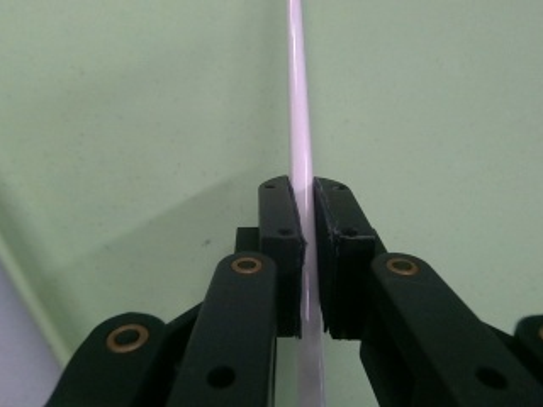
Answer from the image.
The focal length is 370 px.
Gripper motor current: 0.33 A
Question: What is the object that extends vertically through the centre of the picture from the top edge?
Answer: It is a thin, pale pink stick.

Question: Distance, the surface at (51,58) to the surface at (284,272)?
Answer: 0.103 m

Question: Is the surface at (51,58) nearer the camera than the surface at (258,29), or is it the reverse?
Answer: the surface at (51,58)

Question: So how far away from us is the surface at (284,272) in this picture?
Answer: 0.079 m

Question: how far apart the chopstick at (299,119) and the surface at (287,334)
Answer: 0.077 m

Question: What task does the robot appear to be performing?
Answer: Grasping a thin stick

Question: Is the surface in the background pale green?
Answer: Yes, it is.

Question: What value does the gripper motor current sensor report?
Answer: 0.33 A

